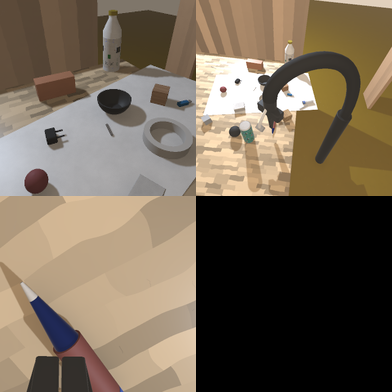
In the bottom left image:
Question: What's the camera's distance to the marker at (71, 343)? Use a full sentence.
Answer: The marker at (71, 343) is at a depth of 0.125 metres.

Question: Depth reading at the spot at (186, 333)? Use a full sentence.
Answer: Measured from the camera, the spot at (186, 333) is 0.149 metres away.

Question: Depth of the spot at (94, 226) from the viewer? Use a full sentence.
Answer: Relative to the camera, the spot at (94, 226) sits at a depth of 0.118 metres.

